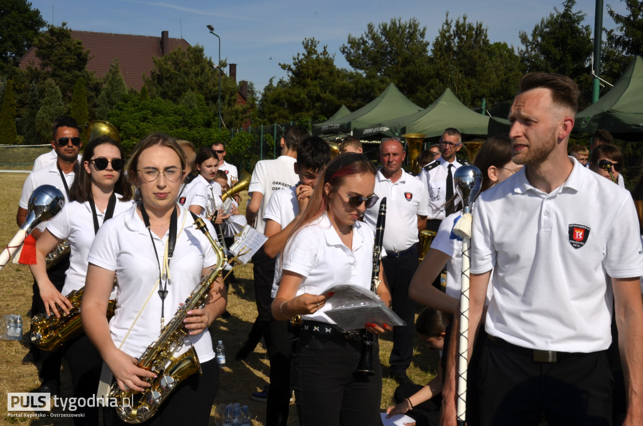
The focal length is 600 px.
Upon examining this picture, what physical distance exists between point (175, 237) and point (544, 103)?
183 centimetres

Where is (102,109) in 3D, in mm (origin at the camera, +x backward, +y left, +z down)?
(-48688, 17899, -8476)

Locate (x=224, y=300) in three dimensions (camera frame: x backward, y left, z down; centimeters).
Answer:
(-312, 51, 46)

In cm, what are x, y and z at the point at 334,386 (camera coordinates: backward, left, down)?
(-306, -7, 89)

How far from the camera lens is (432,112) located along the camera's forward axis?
15945 millimetres

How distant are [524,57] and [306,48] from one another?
50.3ft

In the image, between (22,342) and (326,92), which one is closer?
(22,342)

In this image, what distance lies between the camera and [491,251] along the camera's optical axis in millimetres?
2785

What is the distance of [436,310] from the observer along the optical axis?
12.8 feet

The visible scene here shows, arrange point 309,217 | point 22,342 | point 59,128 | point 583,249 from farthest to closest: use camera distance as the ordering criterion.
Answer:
point 22,342 > point 59,128 > point 309,217 > point 583,249

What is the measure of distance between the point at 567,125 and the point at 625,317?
87 cm

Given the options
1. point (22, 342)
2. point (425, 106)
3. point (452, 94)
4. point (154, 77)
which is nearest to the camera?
point (22, 342)

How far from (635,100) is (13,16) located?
79833mm

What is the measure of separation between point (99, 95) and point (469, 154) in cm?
4769

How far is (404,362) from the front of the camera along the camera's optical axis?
6211mm

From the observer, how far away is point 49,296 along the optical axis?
3.75 metres

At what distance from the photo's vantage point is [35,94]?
50125mm

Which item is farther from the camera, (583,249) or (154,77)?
(154,77)

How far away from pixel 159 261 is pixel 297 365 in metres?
0.90

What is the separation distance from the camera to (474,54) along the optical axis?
38.0m

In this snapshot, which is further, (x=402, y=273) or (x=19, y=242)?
(x=402, y=273)

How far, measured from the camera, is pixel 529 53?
36000 millimetres

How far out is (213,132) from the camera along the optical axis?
34.8 m
